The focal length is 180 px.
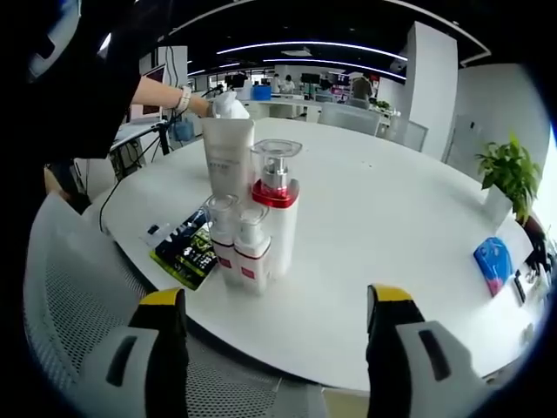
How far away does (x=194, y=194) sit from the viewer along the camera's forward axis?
0.376 m

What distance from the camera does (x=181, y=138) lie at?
3.011 meters

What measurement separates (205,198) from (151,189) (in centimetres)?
18.3

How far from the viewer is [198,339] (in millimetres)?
164

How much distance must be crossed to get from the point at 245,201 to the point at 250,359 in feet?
0.545

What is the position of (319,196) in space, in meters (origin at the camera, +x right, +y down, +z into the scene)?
(0.091, -0.025, 0.380)

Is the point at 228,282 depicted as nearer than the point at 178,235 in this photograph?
Yes

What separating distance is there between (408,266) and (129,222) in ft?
1.741

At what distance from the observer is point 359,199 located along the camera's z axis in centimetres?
37.4

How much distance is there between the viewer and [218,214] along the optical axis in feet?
0.493

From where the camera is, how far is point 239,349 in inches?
5.83

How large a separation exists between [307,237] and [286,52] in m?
6.021

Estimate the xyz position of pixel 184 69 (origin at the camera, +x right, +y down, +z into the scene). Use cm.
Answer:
(-222.8, -335.0, 303.4)

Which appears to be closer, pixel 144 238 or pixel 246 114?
pixel 144 238

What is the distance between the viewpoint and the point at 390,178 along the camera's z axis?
1.551ft

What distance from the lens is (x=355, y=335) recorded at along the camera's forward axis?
157mm

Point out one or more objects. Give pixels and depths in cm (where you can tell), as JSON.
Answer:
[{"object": "white pump bottle", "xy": [277, 213], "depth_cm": 15.5}, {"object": "tall white tube", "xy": [228, 162], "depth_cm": 15.4}, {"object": "plant", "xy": [507, 178]}, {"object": "green sachet", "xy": [186, 253], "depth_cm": 24.4}, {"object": "blue pouch", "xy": [493, 264]}]

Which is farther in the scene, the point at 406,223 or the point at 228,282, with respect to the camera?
the point at 406,223
